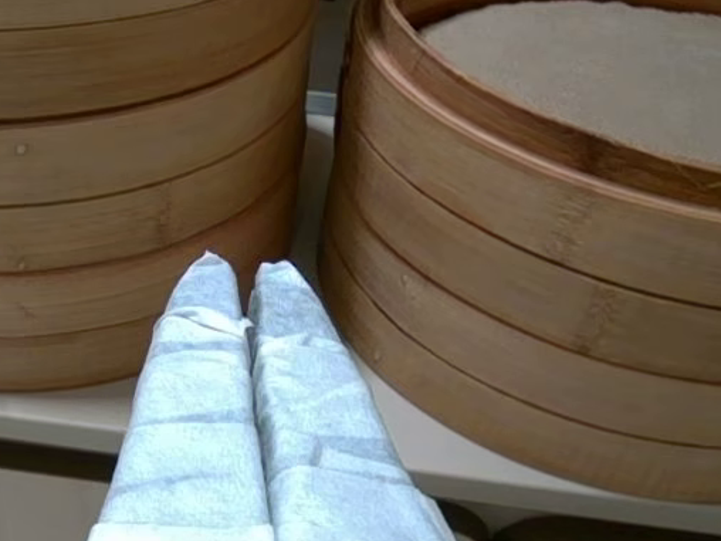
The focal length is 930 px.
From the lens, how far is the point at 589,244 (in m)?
0.34

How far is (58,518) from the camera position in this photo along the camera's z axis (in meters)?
0.42

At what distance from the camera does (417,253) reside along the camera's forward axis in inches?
15.05

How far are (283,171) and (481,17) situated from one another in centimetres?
12.9

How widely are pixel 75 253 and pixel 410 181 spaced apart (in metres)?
0.13

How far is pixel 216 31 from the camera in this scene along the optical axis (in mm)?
334

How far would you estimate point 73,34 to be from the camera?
0.30 m

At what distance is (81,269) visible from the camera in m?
0.36

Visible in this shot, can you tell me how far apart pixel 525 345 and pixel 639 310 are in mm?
44

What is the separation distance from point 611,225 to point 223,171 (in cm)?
14.5

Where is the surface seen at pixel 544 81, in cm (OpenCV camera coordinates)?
(7.7, -8.2, 43.7)

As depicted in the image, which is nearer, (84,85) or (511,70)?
(84,85)

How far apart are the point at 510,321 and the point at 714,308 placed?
68 mm

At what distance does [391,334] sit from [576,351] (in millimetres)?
82

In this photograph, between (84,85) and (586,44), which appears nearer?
(84,85)

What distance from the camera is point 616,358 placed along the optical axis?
362 millimetres

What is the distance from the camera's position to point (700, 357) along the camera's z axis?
0.35 metres

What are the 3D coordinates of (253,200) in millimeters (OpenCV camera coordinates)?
(-48, -31, 404)

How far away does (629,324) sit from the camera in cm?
35.3

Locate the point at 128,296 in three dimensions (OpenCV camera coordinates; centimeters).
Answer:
(-9.7, 1.0, 37.6)
